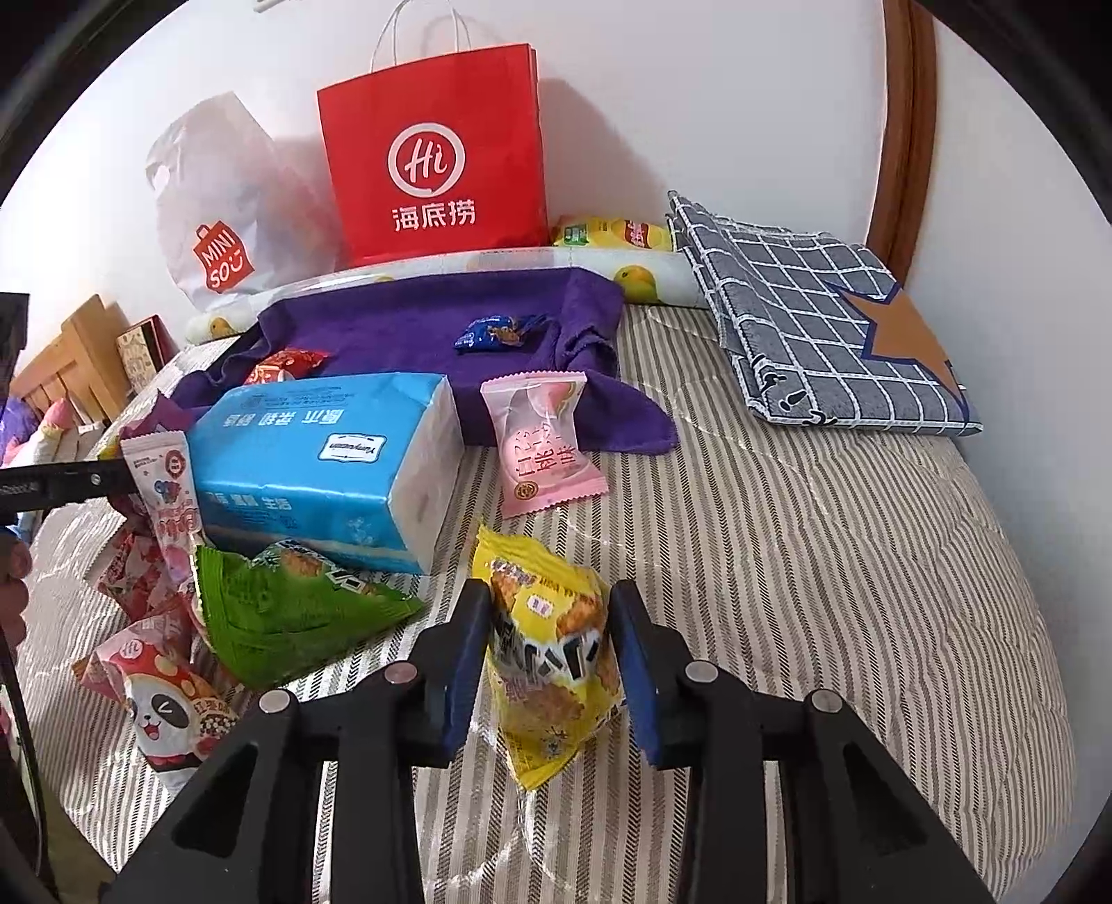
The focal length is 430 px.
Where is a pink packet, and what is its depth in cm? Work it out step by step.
Pixel: (546, 469)
Edges: (530, 372), (555, 503)
Apparent size = sqrt((555 - 530)^2 + (503 - 372)^2) = 133 px
Actual size ≈ 6.8 cm
Depth = focal length * actual size / apparent size = 430 * 6.8 / 133 = 22.0 cm
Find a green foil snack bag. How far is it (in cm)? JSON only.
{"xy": [283, 610], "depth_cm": 12.5}
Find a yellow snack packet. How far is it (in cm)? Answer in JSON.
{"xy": [550, 654], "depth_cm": 10.1}
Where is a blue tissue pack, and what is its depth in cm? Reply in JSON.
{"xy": [341, 466], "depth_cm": 15.2}
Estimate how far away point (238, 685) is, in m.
0.139
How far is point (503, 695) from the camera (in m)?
0.114
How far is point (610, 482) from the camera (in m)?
0.224
